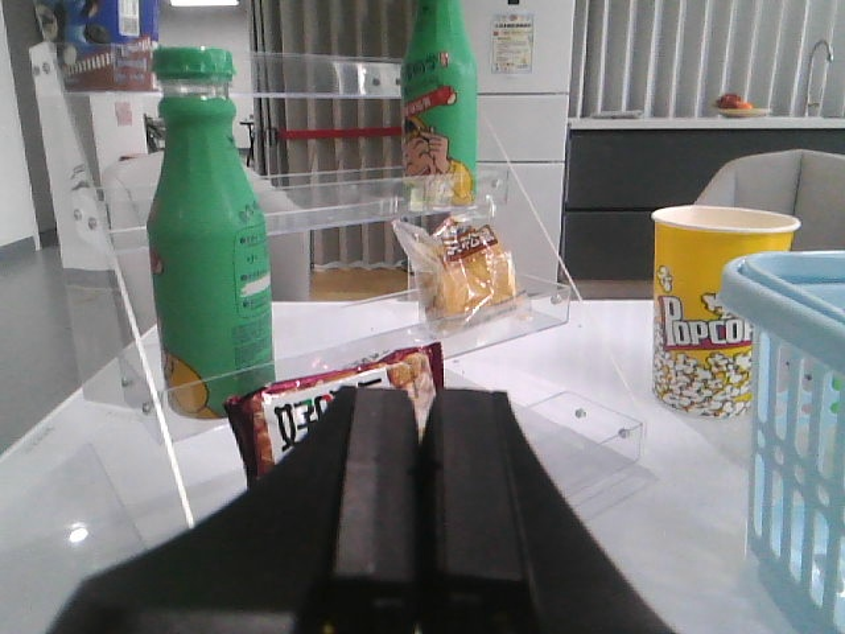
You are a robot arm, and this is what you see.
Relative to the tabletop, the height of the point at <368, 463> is 231mm.
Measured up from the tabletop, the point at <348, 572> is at 230mm.
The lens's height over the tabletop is 280mm.
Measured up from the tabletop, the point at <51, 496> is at 0mm.
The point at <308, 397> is 121mm above the tabletop.
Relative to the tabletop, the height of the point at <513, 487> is 231mm.
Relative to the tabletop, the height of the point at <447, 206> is 196mm.
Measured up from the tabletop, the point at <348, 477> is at 231mm.
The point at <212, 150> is 255mm above the tabletop.
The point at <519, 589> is 230mm above the tabletop.
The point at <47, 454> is 0mm above the tabletop.
